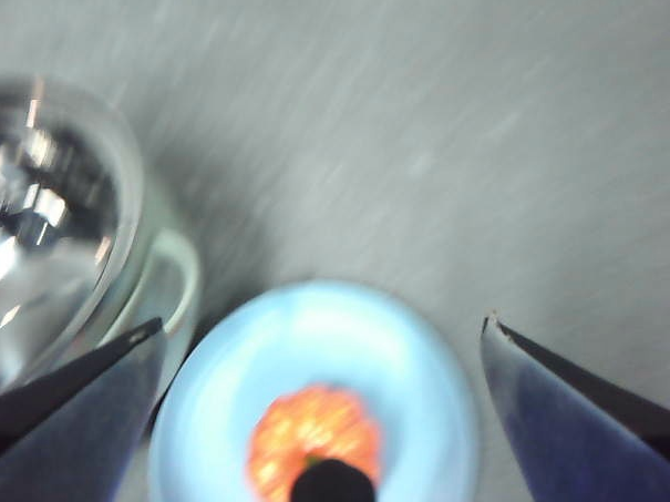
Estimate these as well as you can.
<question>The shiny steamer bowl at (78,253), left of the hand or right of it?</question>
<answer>Easy: left.</answer>
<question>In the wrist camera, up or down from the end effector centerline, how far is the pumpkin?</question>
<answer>Nudge it 13.1 cm down.</answer>
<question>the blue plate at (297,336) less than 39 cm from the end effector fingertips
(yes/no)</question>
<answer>Yes</answer>
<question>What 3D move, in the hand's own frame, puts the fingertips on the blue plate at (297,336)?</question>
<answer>You'd move 1.9 cm left, 13.0 cm down and 19.9 cm forward.</answer>
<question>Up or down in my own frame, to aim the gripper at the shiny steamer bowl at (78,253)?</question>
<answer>Go down.</answer>
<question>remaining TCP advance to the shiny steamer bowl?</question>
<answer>26.2 cm along the approach axis.</answer>
